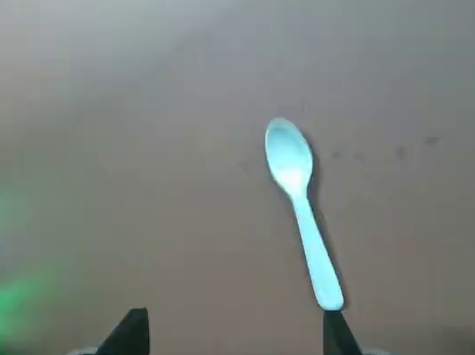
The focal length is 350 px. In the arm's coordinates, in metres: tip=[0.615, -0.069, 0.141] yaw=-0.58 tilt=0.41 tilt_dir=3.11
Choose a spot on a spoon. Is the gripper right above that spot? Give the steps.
Spoon: at (288, 153)
Where the gripper would land: (304, 215)
Gap right in the image: about -0.015 m
Gap up in the image: about 0.048 m
Image right, in the arm's axes = (cos(yaw), sin(yaw)) = (cos(-0.58), sin(-0.58)) = (0.836, -0.548)
Image up, in the arm's axes = (-sin(yaw), cos(yaw)) = (0.548, 0.836)
Move = gap right * image right + gap up * image up = -0.015 * (0.836, -0.548) + 0.048 * (0.548, 0.836) = (0.014, 0.048) m
New position = tip + move = (0.615, -0.069) + (0.014, 0.048) = (0.629, -0.021) m
Distance to move = sqrt(0.014^2 + 0.048^2) = 0.050 m
Lined up (within 0.02 m)? 0.050 >= 0.02, so no
